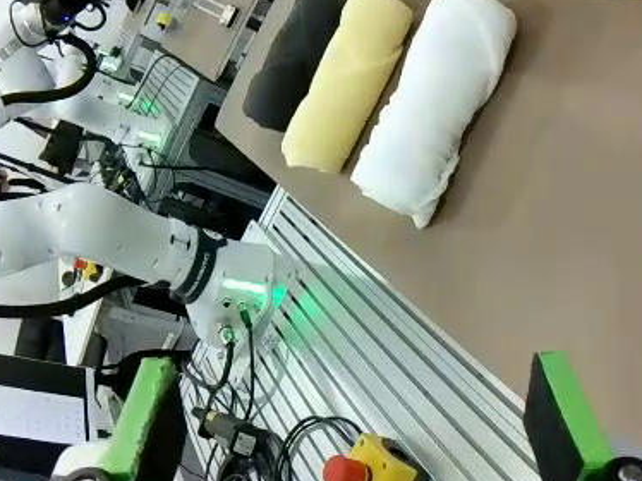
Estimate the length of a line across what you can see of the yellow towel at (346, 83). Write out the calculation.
True size ≈ 7.3 cm
Edge pixels: (318, 70), (377, 97)
Size in the image = √((377 − 318)² + (97 − 70)²) = 65 px
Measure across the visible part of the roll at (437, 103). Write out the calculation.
True size ≈ 7.0 cm
Edge pixels: (399, 85), (470, 119)
Size in the image = √((470 − 399)² + (119 − 85)²) = 79 px
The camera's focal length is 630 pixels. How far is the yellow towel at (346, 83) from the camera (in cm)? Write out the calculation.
Depth = focal length × true size / size in the image = 630 × 7.3 / 65 = 70.8 cm
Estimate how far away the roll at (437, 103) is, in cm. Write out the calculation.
Depth = focal length × true size / size in the image = 630 × 7.0 / 79 = 55.8 cm
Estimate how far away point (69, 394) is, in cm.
117.8
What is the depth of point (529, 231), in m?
0.472
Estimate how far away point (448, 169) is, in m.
0.554
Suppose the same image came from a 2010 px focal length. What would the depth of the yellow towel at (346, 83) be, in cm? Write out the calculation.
Depth = focal length × true size / size in the image = 2010 × 7.3 / 65 = 225.7 cm
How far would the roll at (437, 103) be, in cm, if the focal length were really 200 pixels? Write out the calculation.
Depth = focal length × true size / size in the image = 200 × 7.0 / 79 = 17.7 cm
